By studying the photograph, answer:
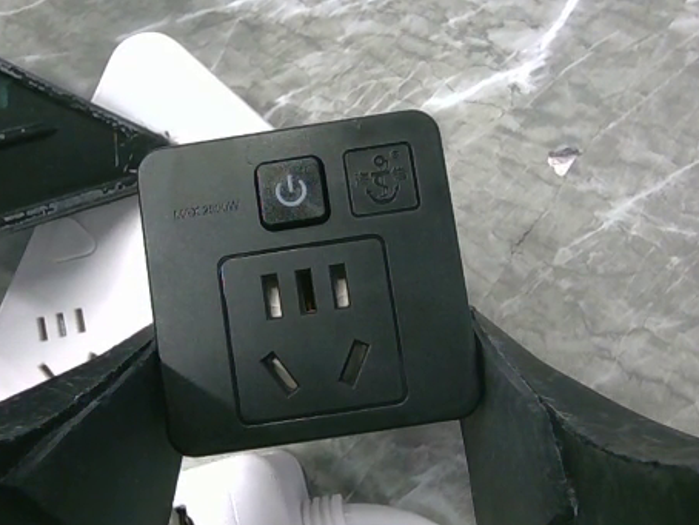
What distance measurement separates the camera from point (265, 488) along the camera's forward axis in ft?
0.562

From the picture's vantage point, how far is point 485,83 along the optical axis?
0.236 meters

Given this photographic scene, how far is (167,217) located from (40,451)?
0.167ft

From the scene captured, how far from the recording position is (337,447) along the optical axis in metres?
0.202

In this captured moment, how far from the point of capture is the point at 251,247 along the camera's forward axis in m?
0.113

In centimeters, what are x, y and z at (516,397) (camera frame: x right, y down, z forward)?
(2.6, 2.1, 9.3)

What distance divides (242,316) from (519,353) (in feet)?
0.169

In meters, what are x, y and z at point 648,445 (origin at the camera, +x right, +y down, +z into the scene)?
(0.034, 0.021, 0.069)

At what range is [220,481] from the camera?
17.4 cm

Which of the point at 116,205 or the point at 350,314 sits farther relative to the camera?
the point at 116,205

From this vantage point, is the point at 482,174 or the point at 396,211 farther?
the point at 482,174

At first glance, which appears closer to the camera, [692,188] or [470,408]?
[470,408]

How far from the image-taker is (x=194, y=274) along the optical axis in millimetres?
113

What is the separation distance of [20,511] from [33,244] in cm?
13.9

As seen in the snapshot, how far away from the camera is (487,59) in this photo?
23.9 cm

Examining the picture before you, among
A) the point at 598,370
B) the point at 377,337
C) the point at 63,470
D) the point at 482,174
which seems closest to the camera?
the point at 63,470

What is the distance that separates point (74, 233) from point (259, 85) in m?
0.100

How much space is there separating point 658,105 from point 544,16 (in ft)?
0.189

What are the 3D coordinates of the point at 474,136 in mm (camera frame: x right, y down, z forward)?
(48, -48, 230)

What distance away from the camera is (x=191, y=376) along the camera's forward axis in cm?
11.2

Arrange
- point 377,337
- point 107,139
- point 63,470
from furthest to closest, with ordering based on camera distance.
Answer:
point 107,139, point 377,337, point 63,470

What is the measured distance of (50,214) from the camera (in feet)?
0.551
